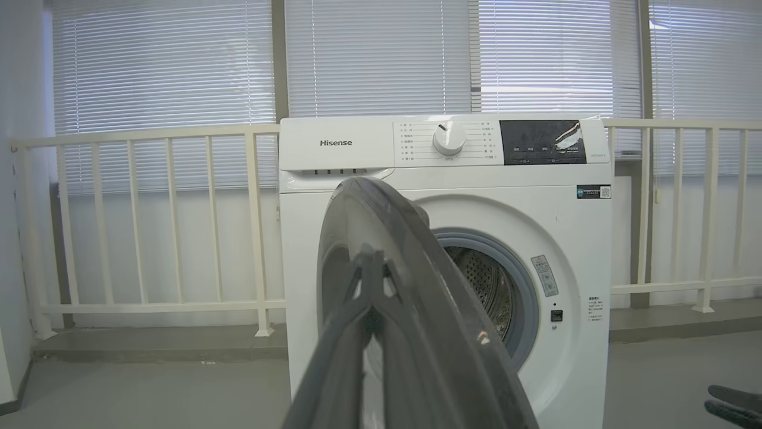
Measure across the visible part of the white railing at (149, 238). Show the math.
True size ≈ 79.4 cm
Endpoints: (145, 129), (152, 312)
Size in the image = √((152 - 145)² + (312 - 129)²) = 183 px
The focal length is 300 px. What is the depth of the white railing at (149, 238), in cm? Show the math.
Distance = focal length × true size / size in the image = 300 × 79.4 / 183 = 130.2 cm
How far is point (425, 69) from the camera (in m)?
1.299
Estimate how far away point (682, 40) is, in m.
1.272
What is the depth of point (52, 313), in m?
1.350
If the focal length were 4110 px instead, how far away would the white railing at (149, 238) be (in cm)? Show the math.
Distance = focal length × true size / size in the image = 4110 × 79.4 / 183 = 1783.2 cm
